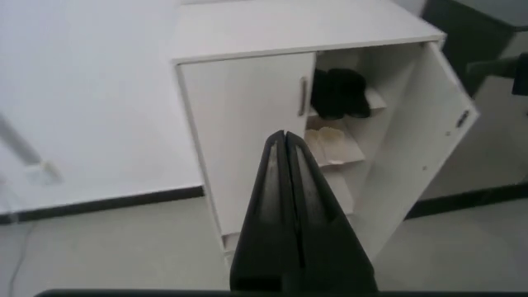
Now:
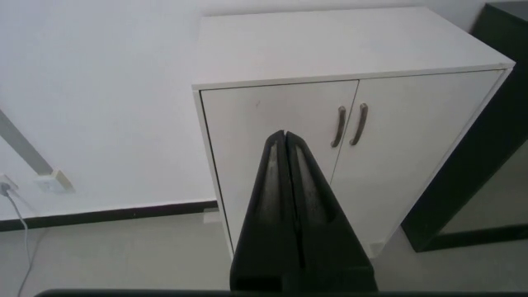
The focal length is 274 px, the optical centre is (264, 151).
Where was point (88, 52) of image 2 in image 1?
[74, 41]
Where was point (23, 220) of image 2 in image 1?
[12, 214]
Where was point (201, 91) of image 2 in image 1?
[180, 65]
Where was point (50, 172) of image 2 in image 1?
[38, 161]
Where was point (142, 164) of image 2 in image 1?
[129, 151]
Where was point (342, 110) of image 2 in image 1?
[304, 80]
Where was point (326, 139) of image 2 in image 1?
[293, 110]
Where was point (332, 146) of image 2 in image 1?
[299, 115]
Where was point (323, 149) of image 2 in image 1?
[291, 119]
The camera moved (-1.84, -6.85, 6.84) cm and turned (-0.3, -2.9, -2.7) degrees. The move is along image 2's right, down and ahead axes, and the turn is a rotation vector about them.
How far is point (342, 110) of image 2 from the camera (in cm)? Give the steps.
In image 1: (304, 80)
Lens distortion: small
With the camera's turn undone = (304, 80) rotated by (0.3, 2.9, 2.7) degrees = (322, 80)
Shift in y = 80 − 110 = -30 px
Pixels from centre = 80 − 151 = -71 px
Depth = (focal length × move down − pixels from centre × move ahead) ÷ shift = (274 × (-6.85) − (-71) × 6.84) ÷ (-30) = (-1876.9 − (-485.64)) ÷ (-30) = -1391.26 ÷ (-30) = 46.4 cm
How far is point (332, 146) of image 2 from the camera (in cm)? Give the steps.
In image 1: (299, 115)
Lens distortion: small
With the camera's turn undone = (299, 115) rotated by (0.3, 2.9, 2.7) degrees = (315, 115)
Shift in y = 115 − 146 = -31 px
Pixels from centre = 115 − 151 = -36 px
Depth = (focal length × move down − pixels from centre × move ahead) ÷ shift = (274 × (-6.85) − (-36) × 6.84) ÷ (-31) = (-1876.9 − (-246.24)) ÷ (-31) = -1630.66 ÷ (-31) = 52.6 cm
